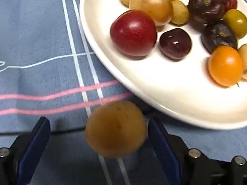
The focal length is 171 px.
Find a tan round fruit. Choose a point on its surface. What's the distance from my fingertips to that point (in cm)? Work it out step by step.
Where the fingertips would meet: at (97, 118), depth ≈ 13.1 cm
Tan round fruit: at (115, 129), depth ≈ 10.7 cm
Forward = object depth − fingertip depth = 10.7 − 13.1 = -2.4 cm
Right of the fingertips ≈ 1.2 cm
Down from the fingertips ≈ 0.1 cm
Total distance = √(forward² + right² + down²) = √((-2.4)² + 1.2² + 0.1²) = 2.7 cm
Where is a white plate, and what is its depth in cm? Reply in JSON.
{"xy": [182, 116], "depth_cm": 10.0}
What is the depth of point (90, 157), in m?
0.122
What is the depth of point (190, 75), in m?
0.147
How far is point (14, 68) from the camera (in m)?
0.158
